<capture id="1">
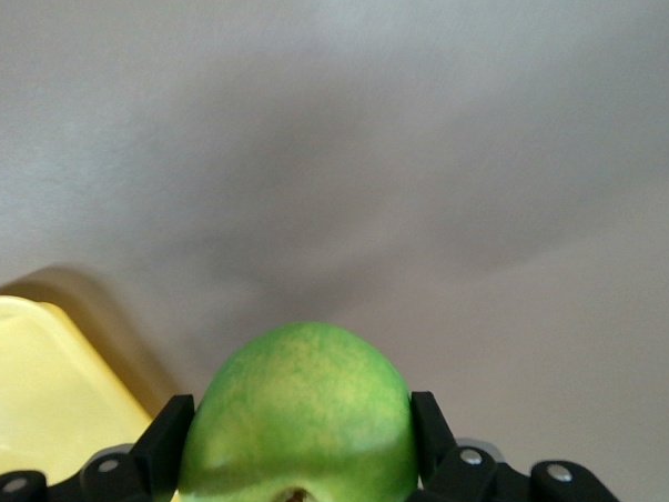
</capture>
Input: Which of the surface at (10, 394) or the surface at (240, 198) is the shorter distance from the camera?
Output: the surface at (240, 198)
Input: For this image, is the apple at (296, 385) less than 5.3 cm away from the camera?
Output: no
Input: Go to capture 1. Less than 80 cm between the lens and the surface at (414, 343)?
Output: yes
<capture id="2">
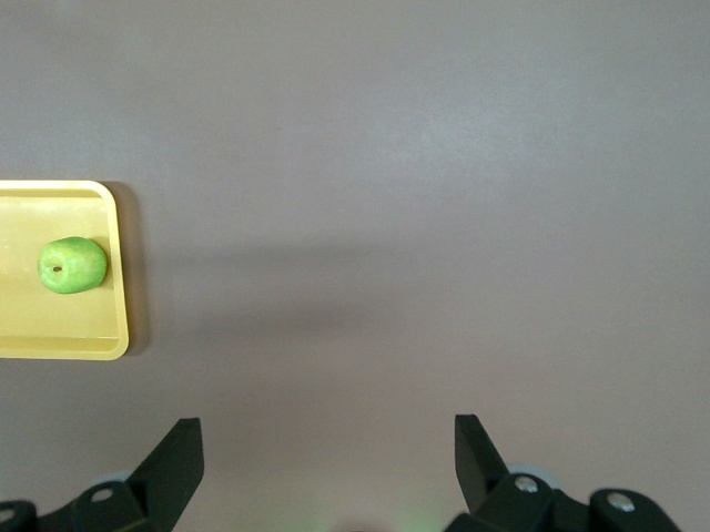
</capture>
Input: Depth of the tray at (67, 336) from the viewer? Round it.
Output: approx. 66 cm
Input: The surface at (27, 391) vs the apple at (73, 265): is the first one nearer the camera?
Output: no
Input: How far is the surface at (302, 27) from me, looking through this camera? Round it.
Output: approx. 56 cm
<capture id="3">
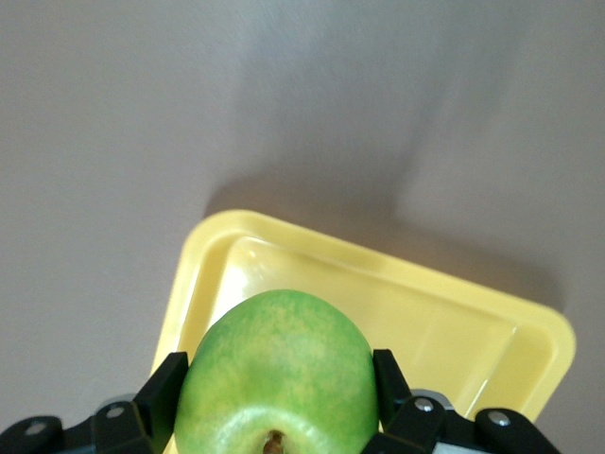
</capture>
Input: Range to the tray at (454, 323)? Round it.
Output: approx. 26 cm
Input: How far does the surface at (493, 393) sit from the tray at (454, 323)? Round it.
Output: approx. 7 cm
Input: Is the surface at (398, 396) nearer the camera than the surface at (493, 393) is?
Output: yes
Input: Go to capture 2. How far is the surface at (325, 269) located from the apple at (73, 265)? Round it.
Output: approx. 34 cm
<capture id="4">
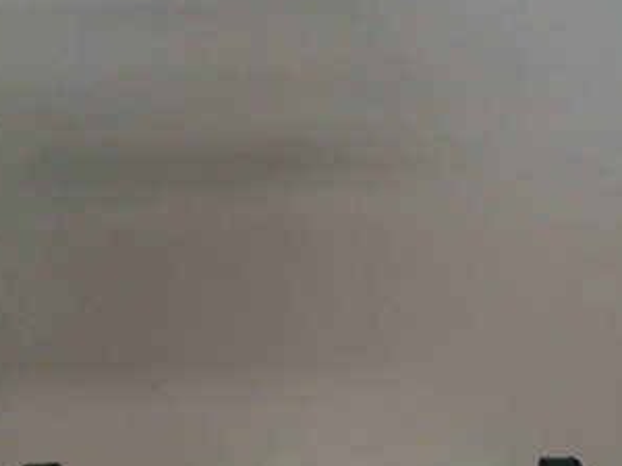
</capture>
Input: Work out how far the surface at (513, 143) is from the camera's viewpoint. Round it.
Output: approx. 57 cm
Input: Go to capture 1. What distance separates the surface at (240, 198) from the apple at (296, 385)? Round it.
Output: approx. 16 cm
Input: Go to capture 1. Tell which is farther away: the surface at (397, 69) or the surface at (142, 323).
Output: the surface at (142, 323)
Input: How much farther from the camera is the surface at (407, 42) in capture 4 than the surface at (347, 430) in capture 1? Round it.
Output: 42 cm
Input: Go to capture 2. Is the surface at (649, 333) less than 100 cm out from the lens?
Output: yes
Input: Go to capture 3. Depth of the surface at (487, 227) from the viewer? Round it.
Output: approx. 24 cm
